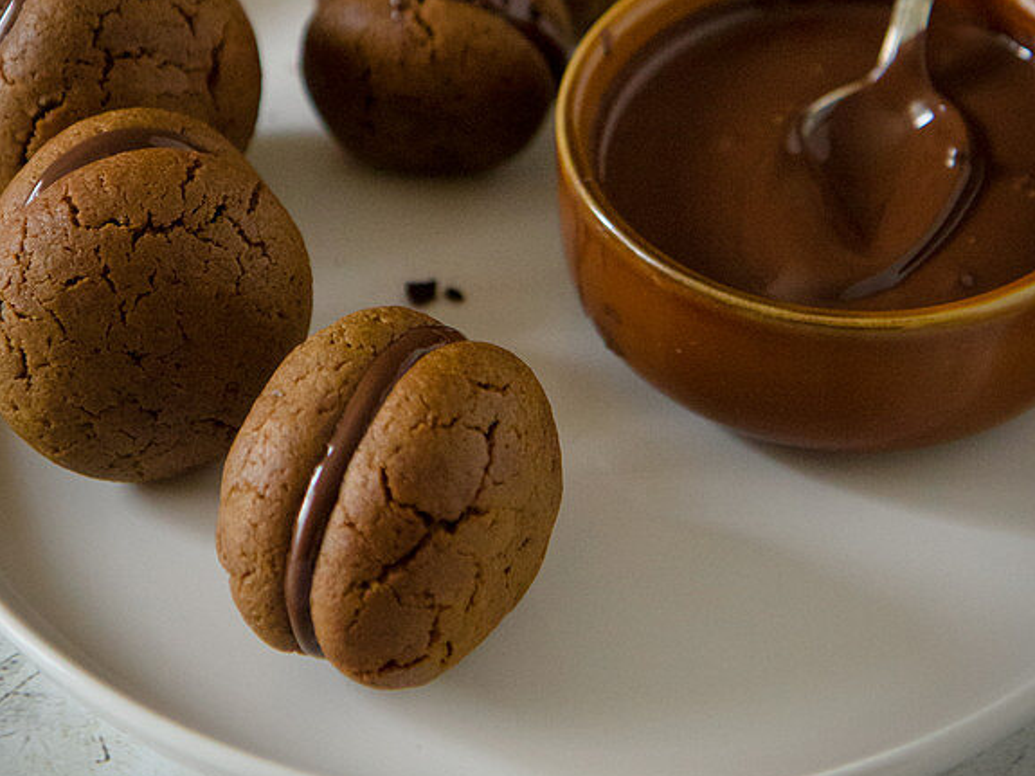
**Of the silver spoon and the chocolate sandwich cookie at (x=387, y=496), which sits deeper in the scene?**
the silver spoon

**I want to know how far the brown ceramic bowl is from the camera.**
about 14.7 inches

**What is the true 3D distance from the chocolate sandwich cookie at (x=387, y=496) to the brown ceramic bowl at (x=845, y=342)?**
about 2.6 inches

**Find the real distance, not the image one, between the spot at (x=423, y=521) and the silver spoon at (x=897, y=101).**
about 4.2 inches

